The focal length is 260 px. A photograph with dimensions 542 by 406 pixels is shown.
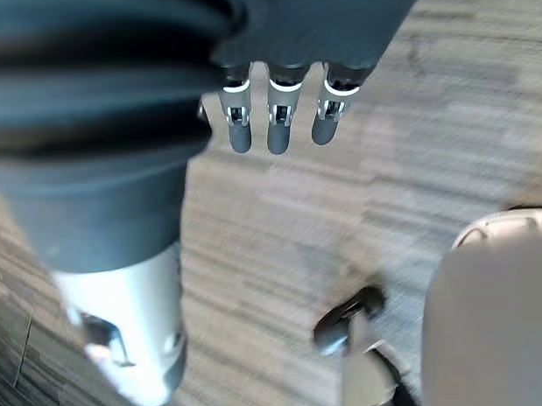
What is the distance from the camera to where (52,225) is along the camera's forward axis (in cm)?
6.2

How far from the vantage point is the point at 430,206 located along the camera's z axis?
542mm

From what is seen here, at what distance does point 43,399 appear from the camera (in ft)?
2.802

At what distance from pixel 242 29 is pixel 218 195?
2.101 feet

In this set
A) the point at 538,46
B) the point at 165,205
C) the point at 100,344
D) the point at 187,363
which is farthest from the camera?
the point at 187,363

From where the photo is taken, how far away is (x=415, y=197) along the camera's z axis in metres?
0.552

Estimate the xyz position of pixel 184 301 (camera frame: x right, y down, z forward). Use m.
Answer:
(-0.239, 0.272, 0.711)

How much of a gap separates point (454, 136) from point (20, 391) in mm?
1577

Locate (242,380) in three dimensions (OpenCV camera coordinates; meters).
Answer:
(-0.071, 0.449, 0.647)

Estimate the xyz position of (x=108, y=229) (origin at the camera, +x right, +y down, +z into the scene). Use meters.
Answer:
(-0.042, 0.007, 0.067)

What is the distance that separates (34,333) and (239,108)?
1237 millimetres

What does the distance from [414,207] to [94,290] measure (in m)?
0.588

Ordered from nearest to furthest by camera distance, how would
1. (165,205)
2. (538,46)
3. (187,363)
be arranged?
(165,205) < (538,46) < (187,363)

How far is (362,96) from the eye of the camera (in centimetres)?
59.2

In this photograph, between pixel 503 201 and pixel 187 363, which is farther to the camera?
pixel 187 363

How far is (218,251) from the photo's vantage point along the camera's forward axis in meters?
0.684

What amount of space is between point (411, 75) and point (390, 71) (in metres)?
0.042

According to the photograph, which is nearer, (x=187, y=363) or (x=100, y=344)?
(x=100, y=344)

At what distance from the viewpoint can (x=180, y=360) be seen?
12.2 cm

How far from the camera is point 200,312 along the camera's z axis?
2.271ft

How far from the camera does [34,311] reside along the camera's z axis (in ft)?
2.969

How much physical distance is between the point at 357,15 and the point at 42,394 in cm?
135.2

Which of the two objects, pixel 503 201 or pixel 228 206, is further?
pixel 228 206
